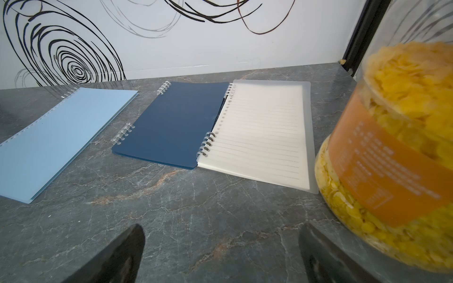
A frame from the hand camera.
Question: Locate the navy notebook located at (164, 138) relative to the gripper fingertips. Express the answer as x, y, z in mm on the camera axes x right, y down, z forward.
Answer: [-97, -55, 171]

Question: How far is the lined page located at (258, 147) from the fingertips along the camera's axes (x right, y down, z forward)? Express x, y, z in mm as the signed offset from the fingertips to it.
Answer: [53, -41, 134]

